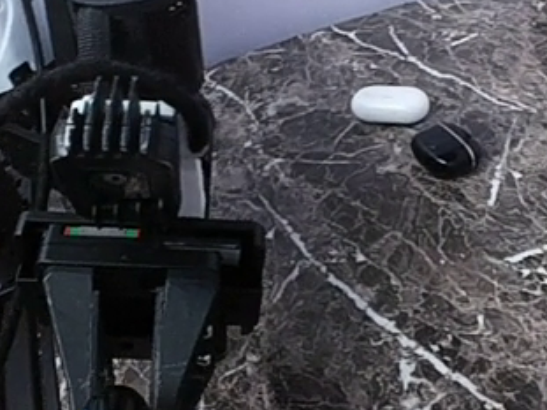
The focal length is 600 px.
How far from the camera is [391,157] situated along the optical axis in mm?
472

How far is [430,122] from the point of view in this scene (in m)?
0.50

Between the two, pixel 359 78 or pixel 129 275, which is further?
pixel 359 78

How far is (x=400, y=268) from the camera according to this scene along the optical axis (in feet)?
1.25

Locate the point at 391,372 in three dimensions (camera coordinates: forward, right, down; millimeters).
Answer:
(322, 65, 93)

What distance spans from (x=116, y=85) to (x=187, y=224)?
8.5 centimetres

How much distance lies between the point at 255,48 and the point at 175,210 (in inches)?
22.86

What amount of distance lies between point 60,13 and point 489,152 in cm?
33.3

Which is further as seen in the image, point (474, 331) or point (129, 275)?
point (474, 331)

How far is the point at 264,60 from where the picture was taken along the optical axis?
65.3 cm

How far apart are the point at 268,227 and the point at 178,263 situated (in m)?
0.22

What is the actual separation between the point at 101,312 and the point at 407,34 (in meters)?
0.53

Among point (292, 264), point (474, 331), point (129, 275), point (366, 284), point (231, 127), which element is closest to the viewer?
point (129, 275)

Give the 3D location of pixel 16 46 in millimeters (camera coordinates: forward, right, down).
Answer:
(283, -131, -81)

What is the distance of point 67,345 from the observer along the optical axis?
0.653 feet

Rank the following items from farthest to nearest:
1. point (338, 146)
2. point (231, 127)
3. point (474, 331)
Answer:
1. point (231, 127)
2. point (338, 146)
3. point (474, 331)

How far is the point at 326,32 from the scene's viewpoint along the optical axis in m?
0.68

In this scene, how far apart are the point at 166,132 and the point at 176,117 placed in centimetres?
1.0

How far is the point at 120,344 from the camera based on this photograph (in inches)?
9.54

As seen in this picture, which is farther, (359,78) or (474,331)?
(359,78)

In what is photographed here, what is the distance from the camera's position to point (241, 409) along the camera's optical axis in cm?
32.6

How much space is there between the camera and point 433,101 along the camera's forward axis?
0.52m

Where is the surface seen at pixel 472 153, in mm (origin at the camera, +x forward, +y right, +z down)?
(427, 146, -39)
